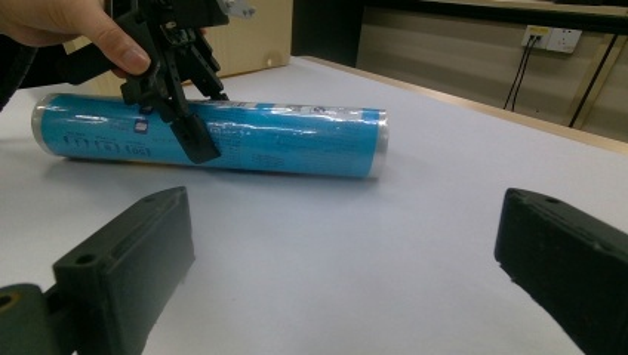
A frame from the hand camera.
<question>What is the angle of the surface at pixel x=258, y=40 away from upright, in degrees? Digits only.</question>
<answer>6</answer>
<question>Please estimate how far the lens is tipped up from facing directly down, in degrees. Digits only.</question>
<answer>57</answer>
